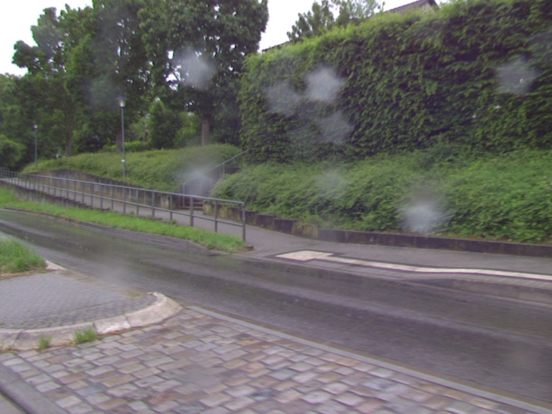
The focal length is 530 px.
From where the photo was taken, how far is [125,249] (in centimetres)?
1698

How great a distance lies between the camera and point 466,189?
10920 millimetres

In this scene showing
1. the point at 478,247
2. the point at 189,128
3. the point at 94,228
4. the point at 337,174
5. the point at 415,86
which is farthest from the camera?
the point at 189,128

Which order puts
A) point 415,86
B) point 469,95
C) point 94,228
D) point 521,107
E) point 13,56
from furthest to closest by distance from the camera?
point 13,56, point 94,228, point 415,86, point 469,95, point 521,107

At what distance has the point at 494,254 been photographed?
9.63 metres

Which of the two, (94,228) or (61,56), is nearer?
(94,228)

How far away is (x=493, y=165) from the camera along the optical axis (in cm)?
1166

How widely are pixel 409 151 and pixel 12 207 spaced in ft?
88.1

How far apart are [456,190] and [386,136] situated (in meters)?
4.21

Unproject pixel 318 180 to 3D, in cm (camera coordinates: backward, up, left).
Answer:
(-1433, 71, -116)

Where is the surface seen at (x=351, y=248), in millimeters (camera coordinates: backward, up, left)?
(-11665, -880, -1689)

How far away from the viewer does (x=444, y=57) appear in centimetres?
1298

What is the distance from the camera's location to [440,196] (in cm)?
1122

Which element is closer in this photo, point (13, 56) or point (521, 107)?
point (521, 107)

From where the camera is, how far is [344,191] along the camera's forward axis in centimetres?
1328

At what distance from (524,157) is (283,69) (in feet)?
29.6

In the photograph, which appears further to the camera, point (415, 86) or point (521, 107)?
point (415, 86)

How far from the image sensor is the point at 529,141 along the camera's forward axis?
11824 mm

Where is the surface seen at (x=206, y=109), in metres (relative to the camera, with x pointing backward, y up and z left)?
(-25.09, 4.49, 3.23)

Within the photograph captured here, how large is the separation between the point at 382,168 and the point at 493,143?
291 centimetres

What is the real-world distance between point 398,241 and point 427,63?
16.8 feet

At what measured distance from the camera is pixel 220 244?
487 inches

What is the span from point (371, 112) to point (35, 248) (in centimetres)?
955
